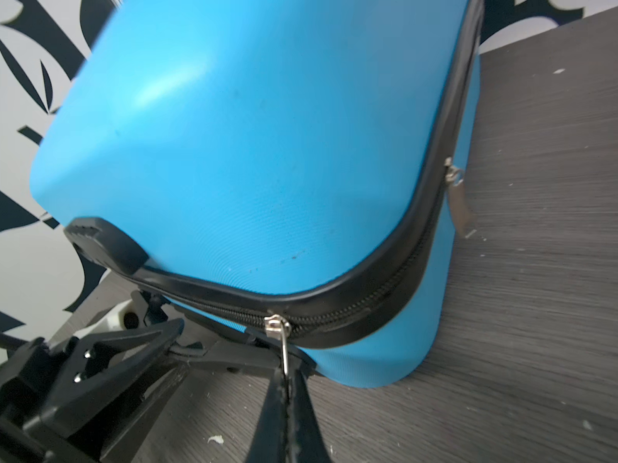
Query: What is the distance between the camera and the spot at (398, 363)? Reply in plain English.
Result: I'd estimate 15.1 centimeters.
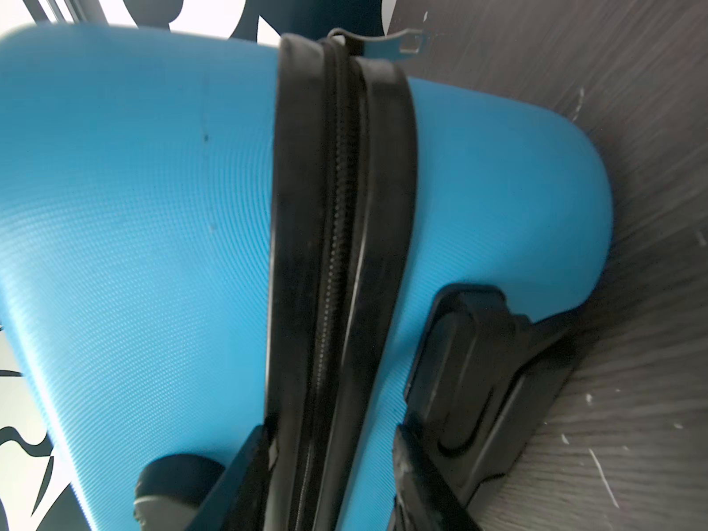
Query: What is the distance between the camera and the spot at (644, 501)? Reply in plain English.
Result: I'd estimate 10.2 centimeters.
